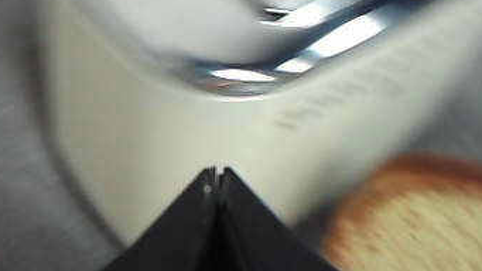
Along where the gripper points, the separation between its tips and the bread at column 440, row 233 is 12.5 cm.
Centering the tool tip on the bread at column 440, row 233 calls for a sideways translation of 9.4 cm to the right.
